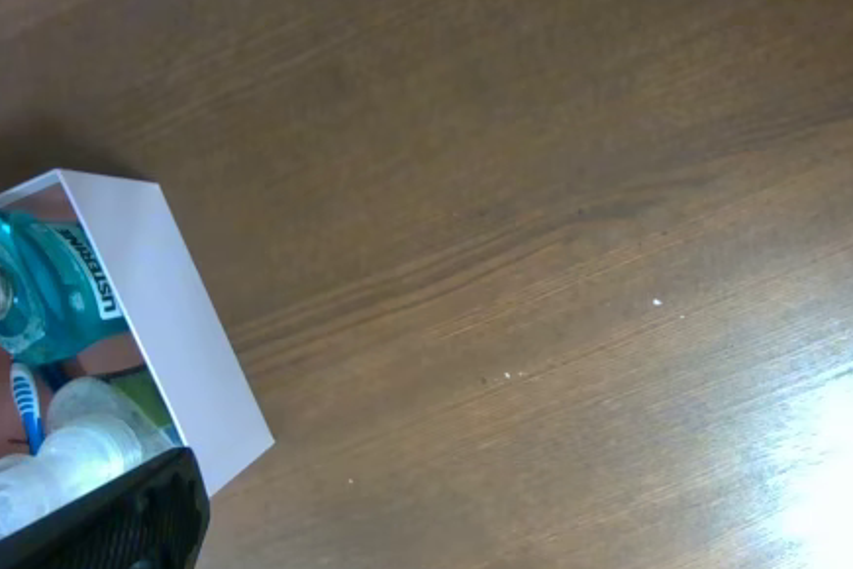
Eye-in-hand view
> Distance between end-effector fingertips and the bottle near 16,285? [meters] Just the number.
0.294
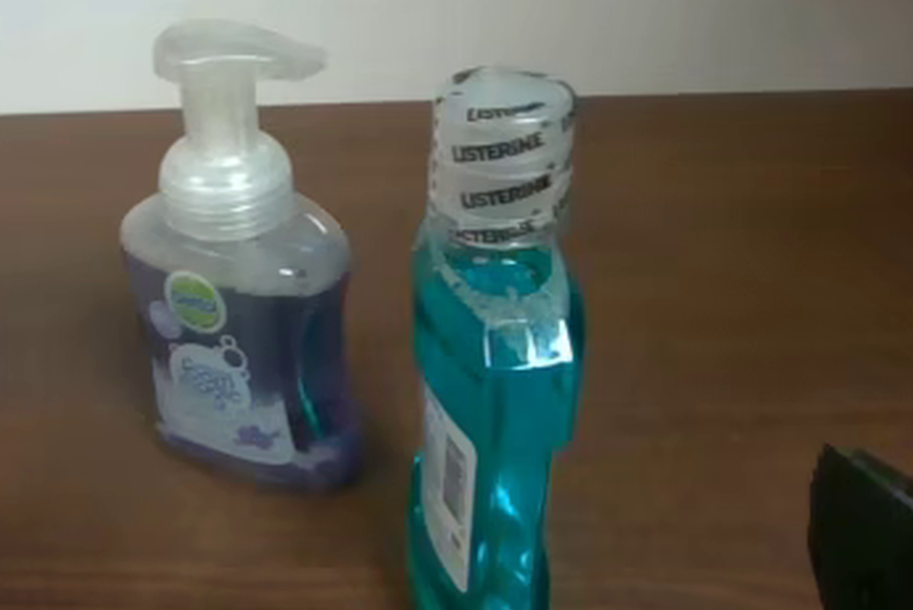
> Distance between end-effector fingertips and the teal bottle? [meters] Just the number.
0.101
